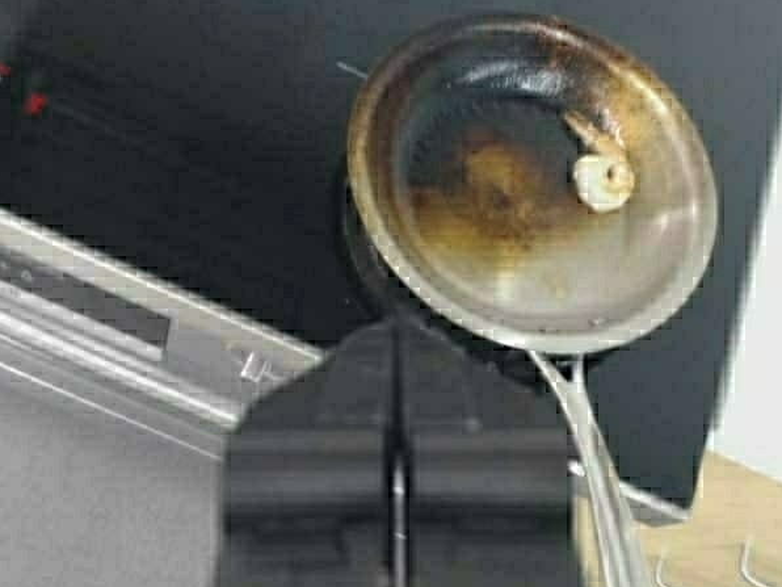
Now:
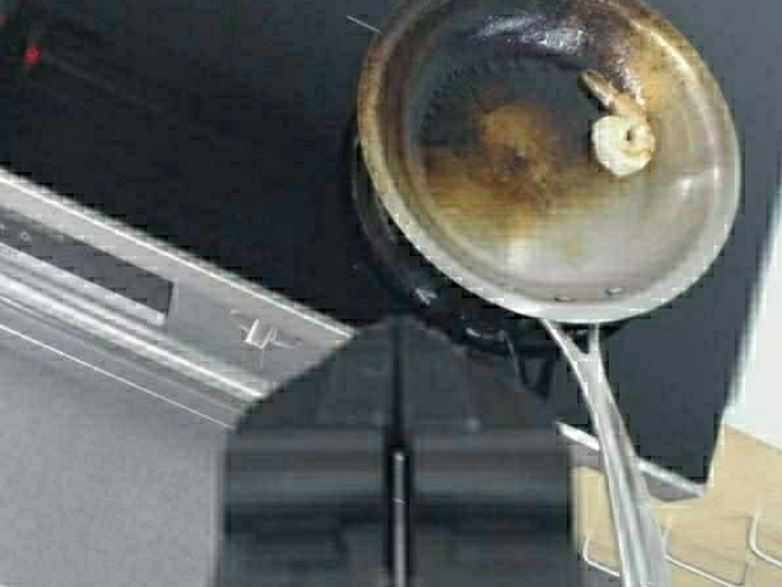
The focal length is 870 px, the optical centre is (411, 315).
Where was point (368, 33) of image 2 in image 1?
[356, 78]
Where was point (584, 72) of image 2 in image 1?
[565, 114]
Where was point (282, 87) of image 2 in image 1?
[275, 130]
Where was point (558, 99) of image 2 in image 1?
[540, 139]
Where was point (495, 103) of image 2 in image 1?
[481, 144]
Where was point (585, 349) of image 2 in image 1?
[570, 380]
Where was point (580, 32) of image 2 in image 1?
[560, 76]
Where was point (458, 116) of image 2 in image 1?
[444, 156]
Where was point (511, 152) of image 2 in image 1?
[496, 190]
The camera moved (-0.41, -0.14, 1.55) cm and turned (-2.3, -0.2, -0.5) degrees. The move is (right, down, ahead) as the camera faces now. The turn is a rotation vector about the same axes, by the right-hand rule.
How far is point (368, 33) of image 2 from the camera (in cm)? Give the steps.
In image 1: (356, 78)
Lens distortion: small
Without the rotation = (356, 78) rotated by (2.3, 0.2, 0.5) degrees = (361, 40)
Shift in x = 361 − 368 = -7 px, too small to triangulate
Estimated depth ≈ 47.9 cm
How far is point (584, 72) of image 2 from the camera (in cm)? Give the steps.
In image 1: (565, 114)
Lens distortion: small
Without the rotation = (565, 114) rotated by (2.3, 0.2, 0.5) degrees = (572, 78)
Shift in x = 572 − 584 = -12 px
Pixels from centre = 572 − 411 = 161 px
Depth = (focal length × move right − pixels from centre × move ahead) ÷ shift = (870 × (-0.41) − 161 × 1.55) ÷ (-12) = (-356.7 − 249.55) ÷ (-12) = -606.25 ÷ (-12) = 50.5 cm
